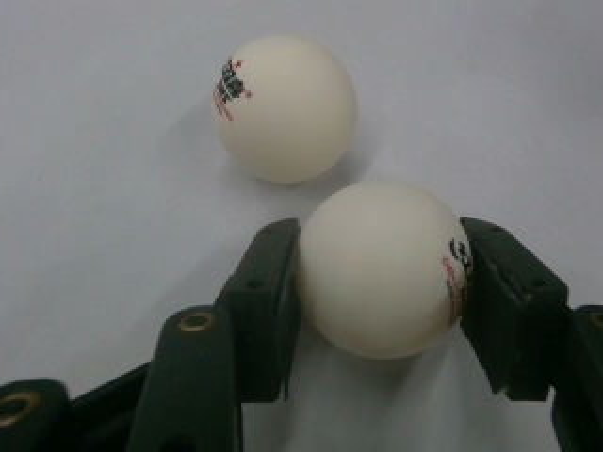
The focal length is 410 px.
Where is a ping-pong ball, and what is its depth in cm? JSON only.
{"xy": [385, 258], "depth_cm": 6.7}
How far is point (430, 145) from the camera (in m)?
0.145
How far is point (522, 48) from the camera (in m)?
0.182
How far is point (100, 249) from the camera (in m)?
0.110
